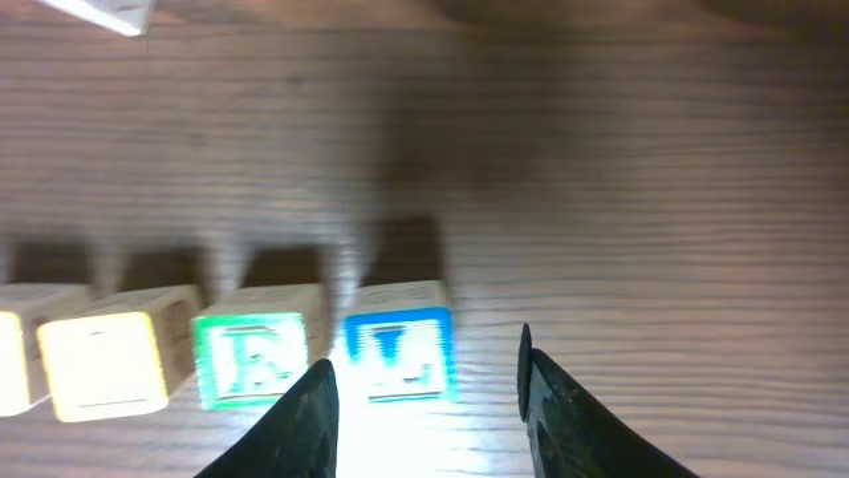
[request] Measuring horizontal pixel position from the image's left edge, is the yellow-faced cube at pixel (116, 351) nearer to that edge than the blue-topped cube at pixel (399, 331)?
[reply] yes
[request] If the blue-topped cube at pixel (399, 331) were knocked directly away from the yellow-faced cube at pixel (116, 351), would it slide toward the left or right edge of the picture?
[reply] right
